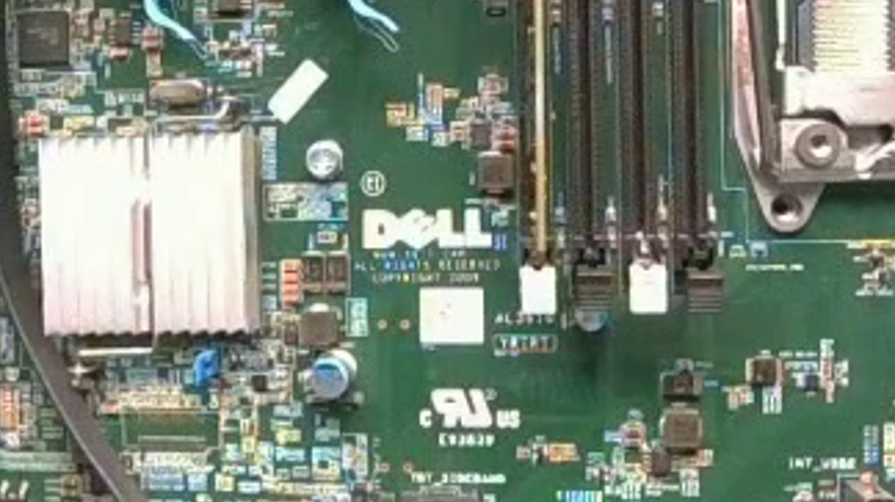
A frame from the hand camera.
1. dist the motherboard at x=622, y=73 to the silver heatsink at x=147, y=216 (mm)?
Approximately 100mm.
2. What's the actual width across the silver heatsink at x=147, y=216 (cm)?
Somewhere near 4.5cm.
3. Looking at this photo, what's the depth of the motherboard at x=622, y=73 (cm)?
Roughly 21.6cm.
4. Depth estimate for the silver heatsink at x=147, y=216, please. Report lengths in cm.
Maybe 22.4cm.
